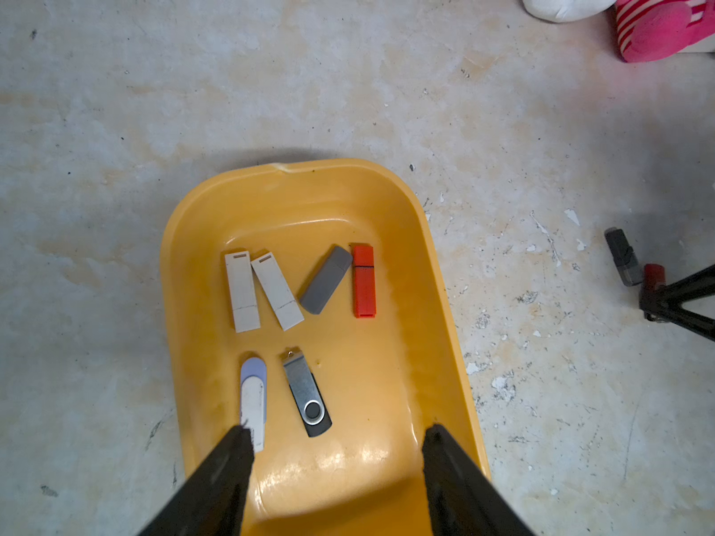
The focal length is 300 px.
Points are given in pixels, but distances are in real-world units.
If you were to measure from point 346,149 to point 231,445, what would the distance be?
0.240m

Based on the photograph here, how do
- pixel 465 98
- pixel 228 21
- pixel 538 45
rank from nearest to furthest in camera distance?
pixel 228 21 < pixel 465 98 < pixel 538 45

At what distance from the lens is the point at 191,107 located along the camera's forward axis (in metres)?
0.245

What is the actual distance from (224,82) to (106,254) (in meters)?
0.163

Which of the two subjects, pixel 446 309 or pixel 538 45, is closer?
pixel 446 309

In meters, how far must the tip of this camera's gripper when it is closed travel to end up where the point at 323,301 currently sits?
0.141

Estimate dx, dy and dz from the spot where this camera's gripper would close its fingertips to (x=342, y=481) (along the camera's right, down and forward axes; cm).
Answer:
(-0.7, 9.5, 12.3)

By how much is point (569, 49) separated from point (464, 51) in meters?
0.141

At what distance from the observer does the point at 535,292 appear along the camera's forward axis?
0.289 m

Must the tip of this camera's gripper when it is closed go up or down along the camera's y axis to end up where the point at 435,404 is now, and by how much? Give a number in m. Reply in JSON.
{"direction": "down", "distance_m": 0.040}

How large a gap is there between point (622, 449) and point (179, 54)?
509 millimetres

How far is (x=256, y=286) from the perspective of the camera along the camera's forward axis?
0.229 metres

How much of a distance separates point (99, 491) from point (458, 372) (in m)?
0.240

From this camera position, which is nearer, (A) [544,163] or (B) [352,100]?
(B) [352,100]

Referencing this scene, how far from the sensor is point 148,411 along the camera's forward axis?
0.657 feet

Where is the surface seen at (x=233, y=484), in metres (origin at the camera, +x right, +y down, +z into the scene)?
(-0.033, 0.054, 0.078)

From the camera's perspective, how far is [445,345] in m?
0.195

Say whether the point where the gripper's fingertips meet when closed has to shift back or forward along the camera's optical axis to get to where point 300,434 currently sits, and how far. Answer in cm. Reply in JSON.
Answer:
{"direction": "forward", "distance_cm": 12.2}

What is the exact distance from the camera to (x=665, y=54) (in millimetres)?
363

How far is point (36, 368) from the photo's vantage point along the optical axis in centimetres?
19.0

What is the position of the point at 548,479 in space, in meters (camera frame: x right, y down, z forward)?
(0.159, 0.166, 0.258)

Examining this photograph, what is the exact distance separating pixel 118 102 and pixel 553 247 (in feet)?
1.327

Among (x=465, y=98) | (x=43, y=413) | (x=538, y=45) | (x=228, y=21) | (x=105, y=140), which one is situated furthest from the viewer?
(x=538, y=45)

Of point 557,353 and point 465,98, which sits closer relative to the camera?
point 557,353

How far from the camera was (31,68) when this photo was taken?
22.2 centimetres

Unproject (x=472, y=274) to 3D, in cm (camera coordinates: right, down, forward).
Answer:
(10.3, 0.6, 27.7)

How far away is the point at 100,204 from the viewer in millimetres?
216
